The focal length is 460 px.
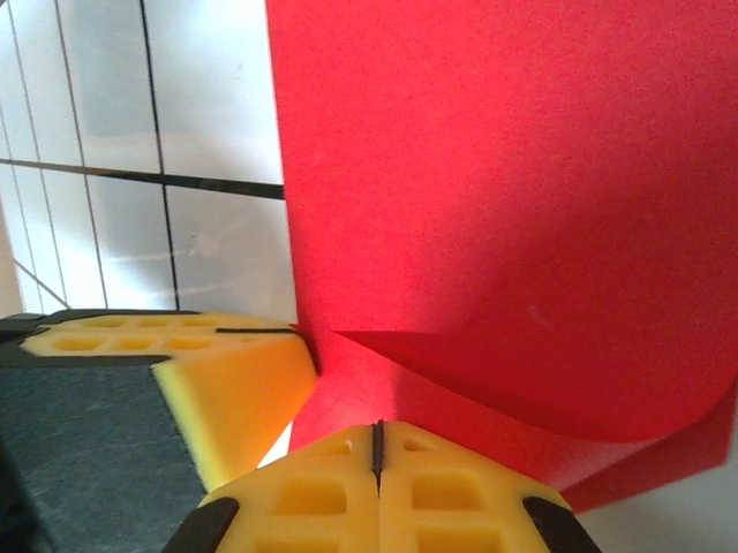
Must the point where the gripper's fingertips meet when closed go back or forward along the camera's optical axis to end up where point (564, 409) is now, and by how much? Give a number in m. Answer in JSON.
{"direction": "back", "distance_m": 0.017}

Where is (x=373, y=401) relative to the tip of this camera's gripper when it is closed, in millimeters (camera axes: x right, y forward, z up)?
(-1, 18, 5)

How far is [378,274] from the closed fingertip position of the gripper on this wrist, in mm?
37

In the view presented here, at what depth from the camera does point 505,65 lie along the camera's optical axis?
0.072 metres

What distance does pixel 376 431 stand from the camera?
0.085m

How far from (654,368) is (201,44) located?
14.0cm

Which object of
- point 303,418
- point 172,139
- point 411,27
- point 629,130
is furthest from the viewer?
point 172,139

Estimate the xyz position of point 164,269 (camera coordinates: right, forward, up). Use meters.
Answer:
(-0.084, 0.187, 0.005)

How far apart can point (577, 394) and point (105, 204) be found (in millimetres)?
230

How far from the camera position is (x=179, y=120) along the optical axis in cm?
15.2

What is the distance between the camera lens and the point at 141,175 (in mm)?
184

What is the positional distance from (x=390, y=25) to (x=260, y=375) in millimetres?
79

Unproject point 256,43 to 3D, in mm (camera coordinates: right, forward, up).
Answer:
(-28, 114, 60)

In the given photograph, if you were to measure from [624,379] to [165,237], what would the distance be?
166 mm

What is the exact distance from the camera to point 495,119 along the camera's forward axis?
0.075 m

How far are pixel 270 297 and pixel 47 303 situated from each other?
0.352 meters

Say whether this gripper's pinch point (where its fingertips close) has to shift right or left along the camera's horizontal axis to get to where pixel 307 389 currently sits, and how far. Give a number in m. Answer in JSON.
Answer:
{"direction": "left", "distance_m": 0.018}

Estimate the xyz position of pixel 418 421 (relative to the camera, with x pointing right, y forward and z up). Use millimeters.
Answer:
(11, 101, -31)

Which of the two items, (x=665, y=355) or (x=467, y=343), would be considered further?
(x=467, y=343)

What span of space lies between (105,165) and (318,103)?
15.8 centimetres

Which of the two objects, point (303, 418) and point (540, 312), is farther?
point (303, 418)

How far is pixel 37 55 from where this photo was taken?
256 mm

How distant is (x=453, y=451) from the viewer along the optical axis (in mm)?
76

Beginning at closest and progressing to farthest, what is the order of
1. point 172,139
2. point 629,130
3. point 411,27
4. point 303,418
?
point 629,130, point 411,27, point 303,418, point 172,139

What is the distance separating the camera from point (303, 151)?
110mm

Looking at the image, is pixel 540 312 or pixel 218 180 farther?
pixel 218 180

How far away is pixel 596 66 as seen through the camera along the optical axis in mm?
63
